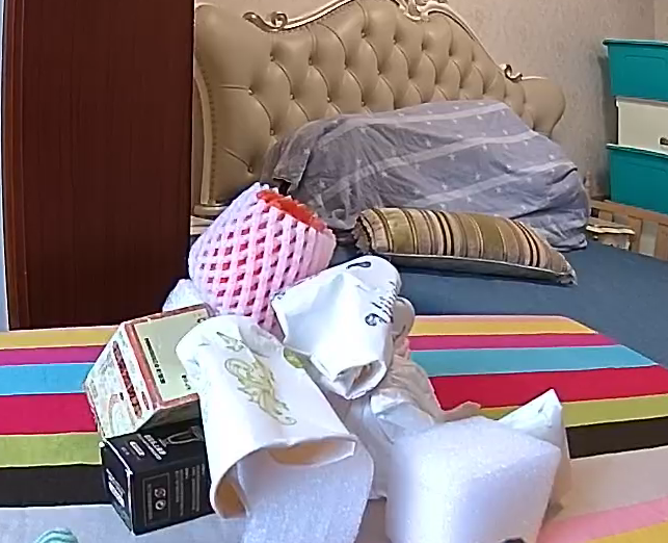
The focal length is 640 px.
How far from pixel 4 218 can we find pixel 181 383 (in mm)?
655

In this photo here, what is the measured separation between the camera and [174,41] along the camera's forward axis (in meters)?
0.91

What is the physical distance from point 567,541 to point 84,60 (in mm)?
839

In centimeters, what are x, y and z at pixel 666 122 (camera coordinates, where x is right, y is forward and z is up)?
(192.3, 326.5, 90.1)

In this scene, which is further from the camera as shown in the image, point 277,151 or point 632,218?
point 632,218

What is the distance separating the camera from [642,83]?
335.0 cm

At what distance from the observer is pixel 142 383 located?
322 millimetres

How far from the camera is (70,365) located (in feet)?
1.68

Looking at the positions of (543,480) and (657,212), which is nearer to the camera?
(543,480)

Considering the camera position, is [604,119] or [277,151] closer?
[277,151]

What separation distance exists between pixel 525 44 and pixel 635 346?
8.105 ft

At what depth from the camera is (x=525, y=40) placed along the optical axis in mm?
3169

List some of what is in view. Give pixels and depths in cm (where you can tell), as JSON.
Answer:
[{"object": "black box", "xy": [153, 475], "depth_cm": 29.1}, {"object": "small carton", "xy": [141, 371], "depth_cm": 32.6}, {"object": "bed", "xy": [583, 309]}, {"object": "pink foam fruit net", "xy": [257, 248]}]

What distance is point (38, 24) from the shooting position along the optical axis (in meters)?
0.79

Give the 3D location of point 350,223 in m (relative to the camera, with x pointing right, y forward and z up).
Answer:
(0.051, 1.899, 0.143)

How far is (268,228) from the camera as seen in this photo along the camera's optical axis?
36.7cm

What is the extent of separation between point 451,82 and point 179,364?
2.63 m

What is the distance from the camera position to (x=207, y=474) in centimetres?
31.1
